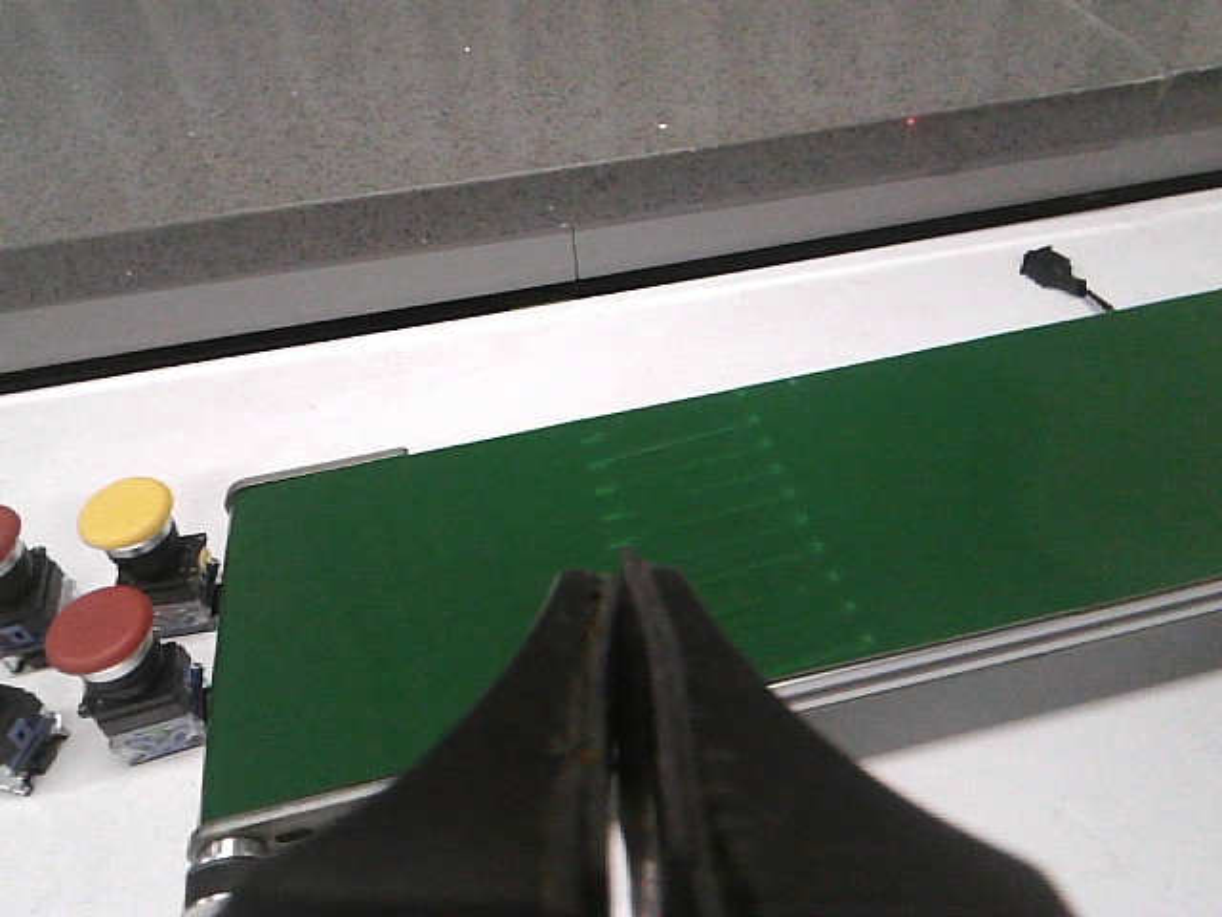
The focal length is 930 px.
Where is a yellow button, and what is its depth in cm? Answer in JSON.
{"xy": [125, 514], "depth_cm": 39.4}
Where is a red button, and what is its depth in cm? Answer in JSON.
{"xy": [96, 635], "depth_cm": 35.0}
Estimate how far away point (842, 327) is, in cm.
56.8
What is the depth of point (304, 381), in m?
0.57
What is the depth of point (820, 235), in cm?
62.0
